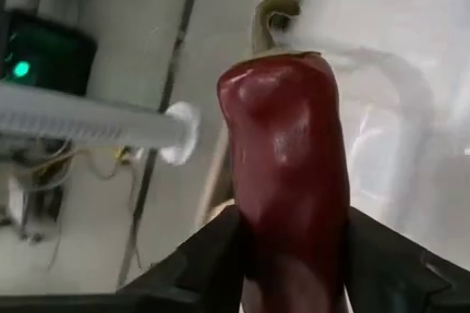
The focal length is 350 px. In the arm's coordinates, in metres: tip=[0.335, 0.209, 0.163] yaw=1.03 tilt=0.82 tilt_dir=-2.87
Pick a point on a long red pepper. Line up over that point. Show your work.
Long red pepper: pixel (281, 147)
Going straight down, the gripper lands at: (291, 223)
Error right in the image ≈ 0.013 m (measured in the arm's xy plane; from this camera angle, the point appears left of the landing spot)
Error up in the image ≈ 0.018 m
Image right, in the arm's axes = (cos(yaw), sin(yaw)) = (cos(1.03), sin(1.03)) = (0.515, 0.857)
Image up, in the arm's axes = (-sin(yaw), cos(yaw)) = (-0.857, 0.515)
Move = error right × image right + error up × image up = 0.013 × (0.515, 0.857) + 0.018 × (-0.857, 0.515) = (-0.009, 0.020) m
Goal = tip + move = (0.335, 0.209) + (-0.009, 0.020) = (0.326, 0.229) m
Distance to move = √((-0.009)² + 0.020²) = 0.022 m
Lined up already (within 0.02 m)? 0.022 ≥ 0.02, so no
